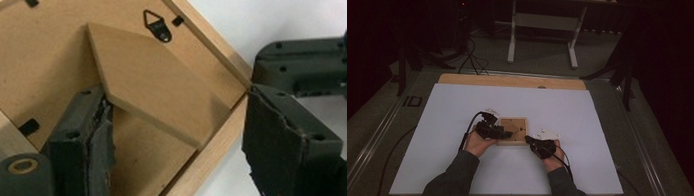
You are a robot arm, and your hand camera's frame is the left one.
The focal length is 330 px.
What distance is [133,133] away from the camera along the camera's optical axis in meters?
0.135

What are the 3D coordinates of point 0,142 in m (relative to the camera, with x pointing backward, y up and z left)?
(-0.107, -0.015, 0.059)

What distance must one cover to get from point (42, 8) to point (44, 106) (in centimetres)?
4.6

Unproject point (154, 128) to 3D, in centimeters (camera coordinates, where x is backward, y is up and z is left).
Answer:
(-14.0, -1.3, 0.8)

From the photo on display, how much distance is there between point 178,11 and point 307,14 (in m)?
0.158

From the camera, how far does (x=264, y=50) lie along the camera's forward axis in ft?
0.520

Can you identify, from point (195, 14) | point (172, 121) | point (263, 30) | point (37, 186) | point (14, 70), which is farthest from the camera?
point (263, 30)

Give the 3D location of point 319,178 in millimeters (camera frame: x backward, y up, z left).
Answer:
(-74, -18, -32)

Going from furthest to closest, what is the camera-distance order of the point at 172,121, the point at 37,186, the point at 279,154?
1. the point at 172,121
2. the point at 279,154
3. the point at 37,186

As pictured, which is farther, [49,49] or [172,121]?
[49,49]

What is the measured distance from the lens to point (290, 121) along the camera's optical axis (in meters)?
0.078

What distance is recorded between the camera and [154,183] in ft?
0.428

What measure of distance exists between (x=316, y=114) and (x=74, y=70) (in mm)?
177

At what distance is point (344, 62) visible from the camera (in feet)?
0.495

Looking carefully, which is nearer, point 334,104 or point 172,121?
point 172,121

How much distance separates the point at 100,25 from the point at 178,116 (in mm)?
68

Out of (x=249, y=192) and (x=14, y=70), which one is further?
(x=249, y=192)

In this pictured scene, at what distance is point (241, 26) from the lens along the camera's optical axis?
23.9 centimetres

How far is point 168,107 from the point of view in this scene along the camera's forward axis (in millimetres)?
107

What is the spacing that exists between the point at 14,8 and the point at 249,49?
6.16 inches

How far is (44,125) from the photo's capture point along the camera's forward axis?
119 mm

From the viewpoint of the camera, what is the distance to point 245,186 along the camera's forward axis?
184mm

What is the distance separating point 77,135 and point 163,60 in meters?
0.074
